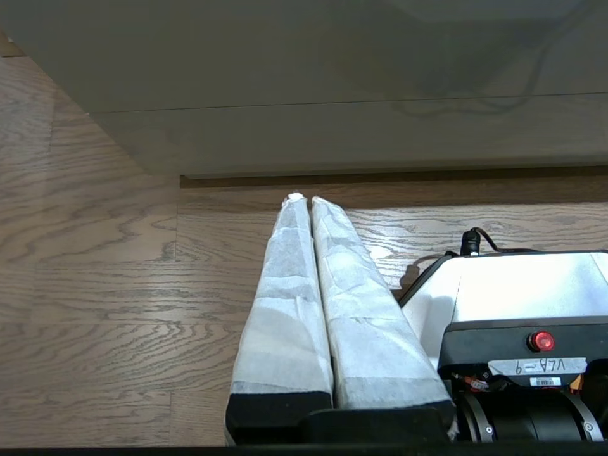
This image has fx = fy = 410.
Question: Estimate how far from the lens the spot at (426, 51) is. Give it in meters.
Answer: 0.496 m

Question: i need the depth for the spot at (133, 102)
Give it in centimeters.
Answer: 55.1 cm

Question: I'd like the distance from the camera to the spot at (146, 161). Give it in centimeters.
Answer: 77.0 cm

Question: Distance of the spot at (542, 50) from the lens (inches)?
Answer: 20.0 in

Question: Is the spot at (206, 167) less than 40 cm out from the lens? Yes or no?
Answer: no

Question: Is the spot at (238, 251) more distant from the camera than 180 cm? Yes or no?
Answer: no

